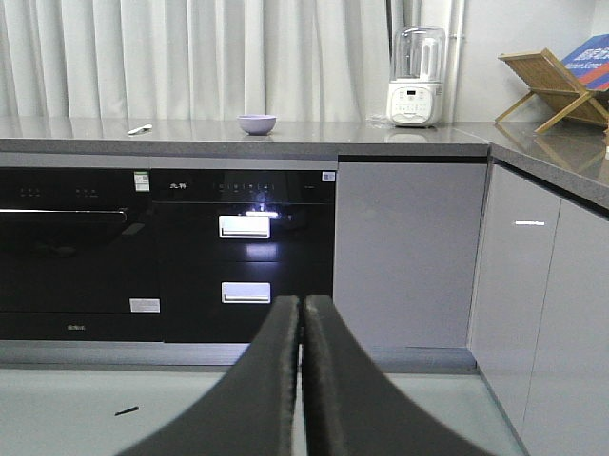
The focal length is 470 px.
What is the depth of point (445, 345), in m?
1.658
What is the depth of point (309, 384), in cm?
10.0
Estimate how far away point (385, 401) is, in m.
0.073
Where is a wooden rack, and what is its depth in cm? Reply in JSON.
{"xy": [542, 71], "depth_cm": 162.5}
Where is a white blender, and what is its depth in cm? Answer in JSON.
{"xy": [417, 61], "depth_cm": 180.7}
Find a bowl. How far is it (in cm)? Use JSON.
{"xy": [254, 123], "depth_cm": 153.6}
